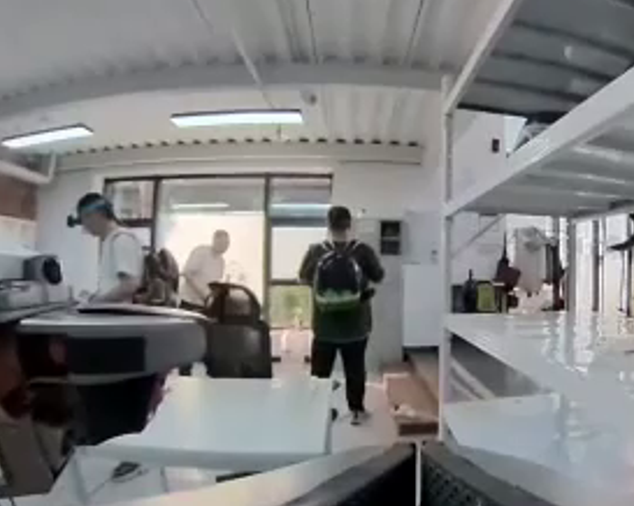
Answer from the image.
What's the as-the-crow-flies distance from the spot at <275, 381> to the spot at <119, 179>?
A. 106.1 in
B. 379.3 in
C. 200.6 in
C.
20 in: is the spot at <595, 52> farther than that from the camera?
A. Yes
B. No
A.
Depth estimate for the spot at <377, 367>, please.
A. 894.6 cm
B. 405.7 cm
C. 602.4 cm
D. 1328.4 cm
B.
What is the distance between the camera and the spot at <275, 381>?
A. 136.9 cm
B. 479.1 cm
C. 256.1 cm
A.
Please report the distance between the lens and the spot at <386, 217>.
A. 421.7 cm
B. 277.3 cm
A.
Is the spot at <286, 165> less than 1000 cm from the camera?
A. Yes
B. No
A.
